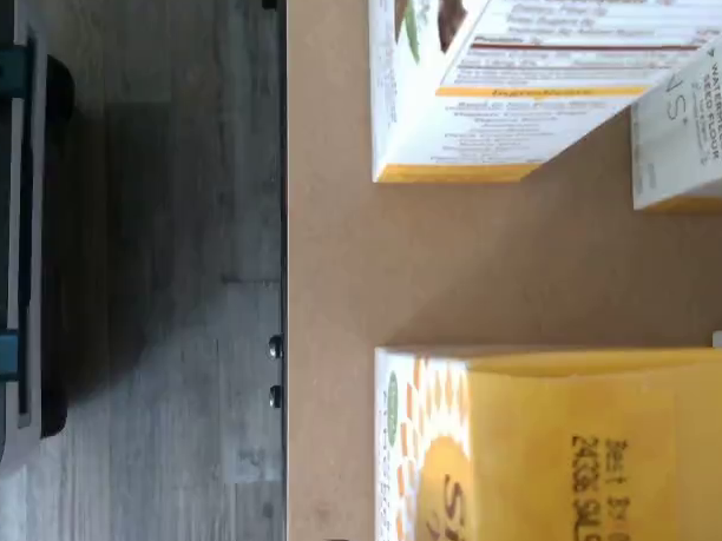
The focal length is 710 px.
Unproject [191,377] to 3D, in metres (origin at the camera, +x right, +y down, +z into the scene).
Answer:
(-0.222, 0.141, 0.936)

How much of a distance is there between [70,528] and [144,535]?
0.303ft

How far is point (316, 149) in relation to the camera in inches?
9.76

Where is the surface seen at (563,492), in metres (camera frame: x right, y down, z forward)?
(0.031, 0.034, 0.109)

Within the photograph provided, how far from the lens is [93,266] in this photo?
93.8 cm

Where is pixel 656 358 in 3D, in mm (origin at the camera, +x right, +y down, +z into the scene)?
(49, 15, 117)

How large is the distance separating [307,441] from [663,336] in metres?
0.132

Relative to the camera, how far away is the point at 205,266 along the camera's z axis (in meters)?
0.954

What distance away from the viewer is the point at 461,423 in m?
0.115

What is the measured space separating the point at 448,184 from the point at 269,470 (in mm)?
757

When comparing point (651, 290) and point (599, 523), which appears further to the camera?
point (651, 290)

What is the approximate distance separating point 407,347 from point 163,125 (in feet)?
2.678

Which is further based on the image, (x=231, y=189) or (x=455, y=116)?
(x=231, y=189)

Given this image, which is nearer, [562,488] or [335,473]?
[562,488]

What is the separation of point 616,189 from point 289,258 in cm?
12.1

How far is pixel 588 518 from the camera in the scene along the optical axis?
0.359 feet

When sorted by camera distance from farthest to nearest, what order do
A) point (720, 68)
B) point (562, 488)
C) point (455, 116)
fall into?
1. point (720, 68)
2. point (455, 116)
3. point (562, 488)

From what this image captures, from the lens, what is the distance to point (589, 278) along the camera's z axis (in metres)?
0.254

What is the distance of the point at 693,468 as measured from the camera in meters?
0.113

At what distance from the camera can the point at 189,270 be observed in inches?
37.43

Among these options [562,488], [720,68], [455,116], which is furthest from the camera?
[720,68]

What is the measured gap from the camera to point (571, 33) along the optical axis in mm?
127

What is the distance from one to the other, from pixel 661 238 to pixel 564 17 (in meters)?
0.160
